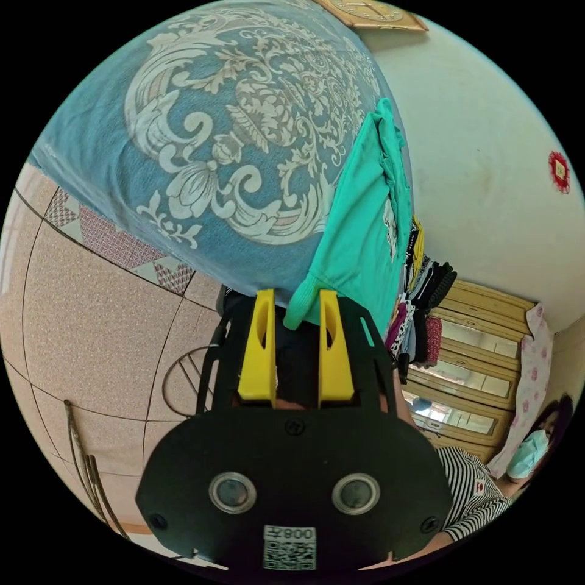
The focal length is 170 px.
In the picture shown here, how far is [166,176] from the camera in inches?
2.53

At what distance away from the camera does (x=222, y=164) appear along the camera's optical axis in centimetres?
7.8

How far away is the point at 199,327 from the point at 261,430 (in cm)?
68.0

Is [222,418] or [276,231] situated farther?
[276,231]

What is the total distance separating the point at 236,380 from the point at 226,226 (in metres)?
0.093

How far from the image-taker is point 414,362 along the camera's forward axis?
109.5 centimetres

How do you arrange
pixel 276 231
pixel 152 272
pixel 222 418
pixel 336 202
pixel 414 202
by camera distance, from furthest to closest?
pixel 414 202, pixel 152 272, pixel 336 202, pixel 276 231, pixel 222 418

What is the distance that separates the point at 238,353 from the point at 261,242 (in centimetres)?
8.2

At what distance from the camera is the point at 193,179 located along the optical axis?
0.074 meters

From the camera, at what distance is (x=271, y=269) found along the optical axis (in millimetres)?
146

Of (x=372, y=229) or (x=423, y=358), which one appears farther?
(x=423, y=358)

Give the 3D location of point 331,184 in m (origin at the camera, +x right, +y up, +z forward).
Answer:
(0.042, 0.126, 0.165)

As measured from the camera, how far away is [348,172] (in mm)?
175

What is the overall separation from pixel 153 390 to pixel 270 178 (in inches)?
32.39

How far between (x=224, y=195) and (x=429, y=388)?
1.912 metres

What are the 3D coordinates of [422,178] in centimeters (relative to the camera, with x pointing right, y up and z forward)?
(76.5, 70.0, 68.7)

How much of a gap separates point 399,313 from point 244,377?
1.019m

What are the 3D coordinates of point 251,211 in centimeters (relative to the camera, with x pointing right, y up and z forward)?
(-2.9, 5.8, 10.5)

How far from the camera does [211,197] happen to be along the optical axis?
86 mm

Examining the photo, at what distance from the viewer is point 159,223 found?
0.089m

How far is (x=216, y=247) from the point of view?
11.6 centimetres

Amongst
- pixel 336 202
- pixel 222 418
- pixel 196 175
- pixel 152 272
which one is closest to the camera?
pixel 222 418

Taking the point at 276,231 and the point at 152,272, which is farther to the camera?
the point at 152,272
